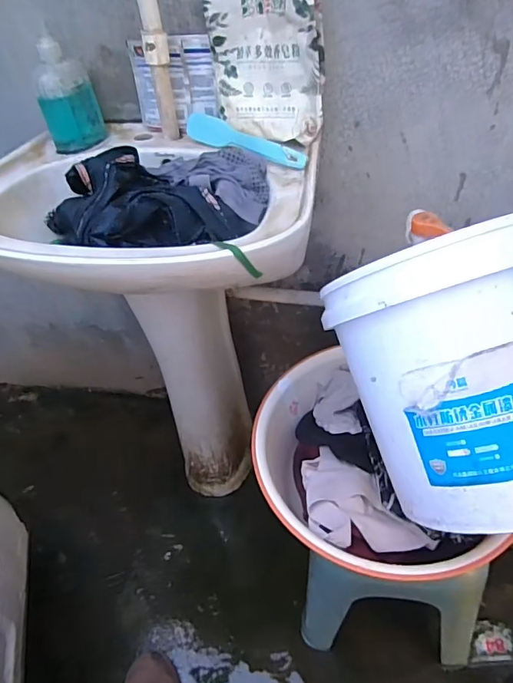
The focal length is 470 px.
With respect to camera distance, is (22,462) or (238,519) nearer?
(238,519)

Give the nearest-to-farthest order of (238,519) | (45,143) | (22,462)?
(45,143), (238,519), (22,462)

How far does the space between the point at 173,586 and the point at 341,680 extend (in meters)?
0.56

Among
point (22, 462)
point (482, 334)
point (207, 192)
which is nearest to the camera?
point (482, 334)

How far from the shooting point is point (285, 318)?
1.01m

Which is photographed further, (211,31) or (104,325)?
(104,325)

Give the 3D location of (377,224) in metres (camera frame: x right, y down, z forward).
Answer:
(0.210, -0.203, 0.820)

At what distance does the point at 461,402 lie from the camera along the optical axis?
1.342 ft

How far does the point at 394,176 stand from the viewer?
757mm

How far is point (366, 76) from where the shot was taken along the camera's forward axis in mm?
669

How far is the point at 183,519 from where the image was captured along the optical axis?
1.08m

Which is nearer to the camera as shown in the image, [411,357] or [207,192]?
[411,357]

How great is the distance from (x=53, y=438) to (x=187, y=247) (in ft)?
3.26

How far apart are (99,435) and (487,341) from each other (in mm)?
1114

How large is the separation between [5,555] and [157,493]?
1.139 ft

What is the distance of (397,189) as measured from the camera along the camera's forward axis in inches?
30.40

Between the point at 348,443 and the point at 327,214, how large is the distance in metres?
0.39

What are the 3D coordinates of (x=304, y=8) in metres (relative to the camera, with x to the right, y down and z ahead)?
(0.058, -0.406, 0.575)

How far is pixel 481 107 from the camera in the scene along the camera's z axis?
0.67m

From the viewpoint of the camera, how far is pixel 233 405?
1.01m

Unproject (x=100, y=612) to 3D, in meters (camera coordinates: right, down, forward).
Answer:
(-0.324, 0.561, 0.980)

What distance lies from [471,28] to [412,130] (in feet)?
0.45

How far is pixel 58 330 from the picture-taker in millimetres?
1195
